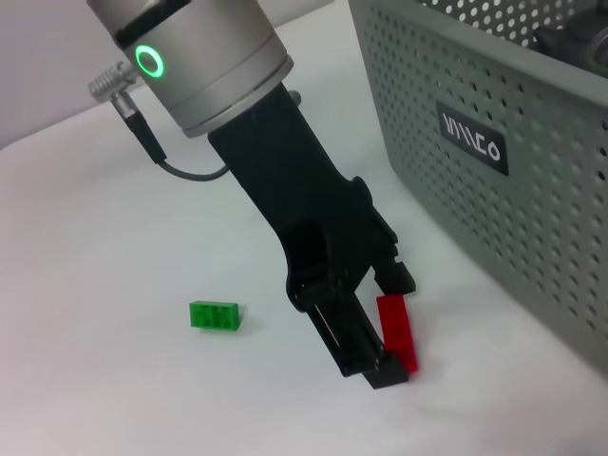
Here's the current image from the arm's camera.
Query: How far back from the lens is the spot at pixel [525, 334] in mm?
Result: The spot at pixel [525, 334] lies at roughly 306 millimetres from the camera.
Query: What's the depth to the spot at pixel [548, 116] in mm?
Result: Relative to the camera, the spot at pixel [548, 116] sits at a depth of 212 millimetres.
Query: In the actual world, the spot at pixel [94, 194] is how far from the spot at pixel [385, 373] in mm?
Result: The estimated distance from the spot at pixel [385, 373] to the spot at pixel [94, 194] is 373 millimetres.
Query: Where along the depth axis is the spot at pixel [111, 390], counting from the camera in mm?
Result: Measured from the camera, the spot at pixel [111, 390] is 362 millimetres away.
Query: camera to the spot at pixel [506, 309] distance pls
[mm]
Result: The z-distance from the camera to the spot at pixel [506, 309] is 321 millimetres.
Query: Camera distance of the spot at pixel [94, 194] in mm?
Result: The scene depth at the spot at pixel [94, 194] is 554 millimetres.
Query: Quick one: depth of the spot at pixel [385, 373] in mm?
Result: The camera sees the spot at pixel [385, 373] at a depth of 295 millimetres.
